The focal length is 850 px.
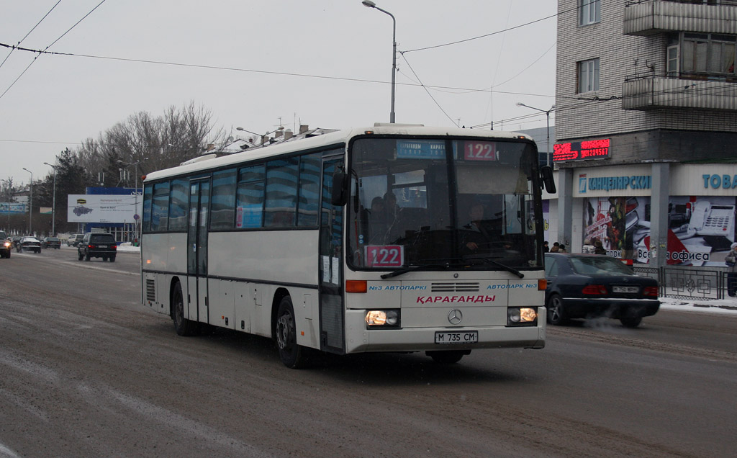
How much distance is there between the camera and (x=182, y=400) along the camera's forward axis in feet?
27.1

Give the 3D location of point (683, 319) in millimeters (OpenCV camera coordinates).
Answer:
(7200, 2065, 19500)

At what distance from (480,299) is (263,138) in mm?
8592

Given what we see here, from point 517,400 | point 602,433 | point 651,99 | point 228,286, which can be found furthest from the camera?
point 651,99

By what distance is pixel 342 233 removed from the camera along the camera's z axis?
30.1ft

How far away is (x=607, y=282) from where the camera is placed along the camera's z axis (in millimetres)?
16375

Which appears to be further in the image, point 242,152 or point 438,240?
point 242,152

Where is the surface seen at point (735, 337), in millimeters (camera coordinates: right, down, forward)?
(6621, 1956, 15398)

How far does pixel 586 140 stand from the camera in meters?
35.8

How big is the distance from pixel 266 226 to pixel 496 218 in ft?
10.9

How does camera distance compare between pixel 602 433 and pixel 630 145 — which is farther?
pixel 630 145

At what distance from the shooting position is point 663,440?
6.63m

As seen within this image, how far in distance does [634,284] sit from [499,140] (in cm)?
800

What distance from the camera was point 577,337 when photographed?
14586mm

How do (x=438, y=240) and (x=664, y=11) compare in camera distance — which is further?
(x=664, y=11)

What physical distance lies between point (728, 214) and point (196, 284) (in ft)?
77.1

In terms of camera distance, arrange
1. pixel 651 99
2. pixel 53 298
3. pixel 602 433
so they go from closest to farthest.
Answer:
pixel 602 433
pixel 53 298
pixel 651 99

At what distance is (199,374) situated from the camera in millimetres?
9922

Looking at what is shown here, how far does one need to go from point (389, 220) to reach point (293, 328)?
7.26ft

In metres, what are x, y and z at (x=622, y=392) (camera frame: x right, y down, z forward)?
(2.63, 1.70, 8.85)

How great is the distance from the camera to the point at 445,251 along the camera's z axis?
9.24m

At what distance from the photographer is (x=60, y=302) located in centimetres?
2048

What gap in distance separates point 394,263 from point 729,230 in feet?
83.7
